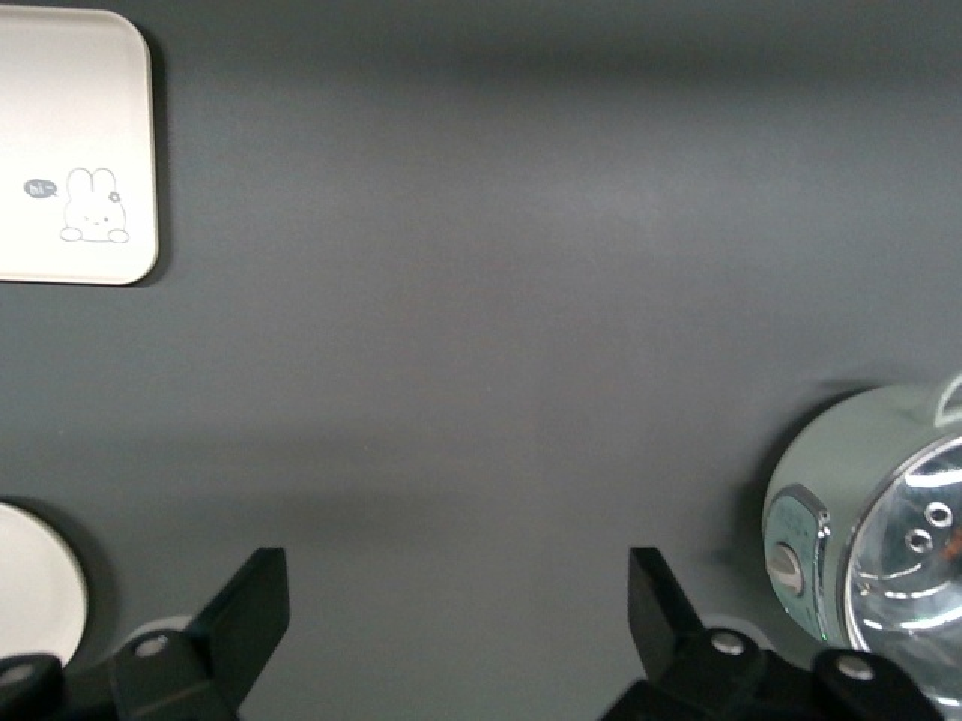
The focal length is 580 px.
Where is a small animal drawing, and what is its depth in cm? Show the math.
Location: (95, 217)
Edges: (94, 240), (96, 169)
Size in pixels = sqrt((96 - 94)^2 + (240 - 169)^2) = 71 px
Physical size ≈ 6.0 cm
Distance = focal length * physical size / size in pixels = 580 * 6.0 / 71 = 49.0 cm
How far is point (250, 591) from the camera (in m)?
0.130
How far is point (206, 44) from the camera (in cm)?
48.8
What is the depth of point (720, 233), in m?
0.515
